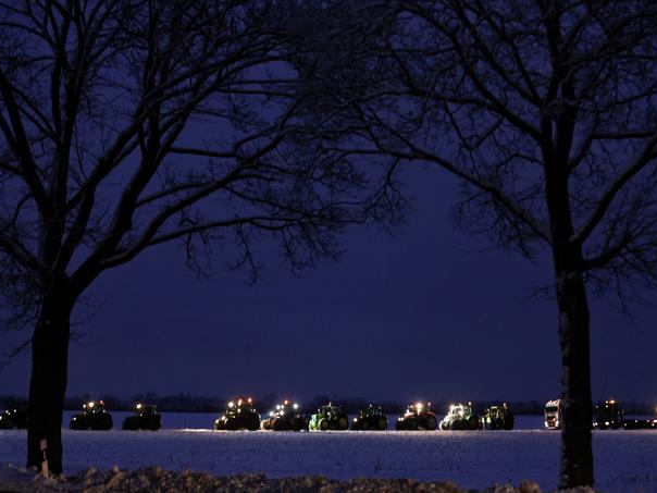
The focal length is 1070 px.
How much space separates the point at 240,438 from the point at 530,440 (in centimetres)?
1072

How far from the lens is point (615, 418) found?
62.3 metres

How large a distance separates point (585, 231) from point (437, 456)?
605 inches

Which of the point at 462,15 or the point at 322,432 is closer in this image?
the point at 462,15

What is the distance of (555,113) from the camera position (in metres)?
12.6

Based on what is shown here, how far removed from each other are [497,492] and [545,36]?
5.51 meters

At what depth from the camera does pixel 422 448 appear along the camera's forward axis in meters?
31.7

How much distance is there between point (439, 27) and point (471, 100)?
1100mm

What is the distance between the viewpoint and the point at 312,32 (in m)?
14.3

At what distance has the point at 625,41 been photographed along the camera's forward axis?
1181 centimetres

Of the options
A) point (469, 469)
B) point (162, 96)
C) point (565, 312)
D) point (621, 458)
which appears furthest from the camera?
point (621, 458)

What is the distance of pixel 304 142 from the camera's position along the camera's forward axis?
15.0 m

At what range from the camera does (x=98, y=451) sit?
2941 cm

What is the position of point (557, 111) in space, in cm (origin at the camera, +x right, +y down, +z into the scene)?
(266, -157, 1238)

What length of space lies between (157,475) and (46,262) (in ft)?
15.3

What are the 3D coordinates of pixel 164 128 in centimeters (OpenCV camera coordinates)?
(-259, -186, 1686)

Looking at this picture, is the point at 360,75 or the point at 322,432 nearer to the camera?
the point at 360,75

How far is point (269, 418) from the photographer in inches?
2215

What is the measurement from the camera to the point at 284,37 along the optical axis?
1691 centimetres

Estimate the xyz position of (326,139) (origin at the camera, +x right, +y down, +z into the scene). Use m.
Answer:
(-0.02, -1.49, 14.89)

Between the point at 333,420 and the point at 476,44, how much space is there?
1632 inches

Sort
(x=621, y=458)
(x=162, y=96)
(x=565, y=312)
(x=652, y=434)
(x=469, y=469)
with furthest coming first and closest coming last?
(x=652, y=434), (x=621, y=458), (x=469, y=469), (x=162, y=96), (x=565, y=312)

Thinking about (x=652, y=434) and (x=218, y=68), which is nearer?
(x=218, y=68)
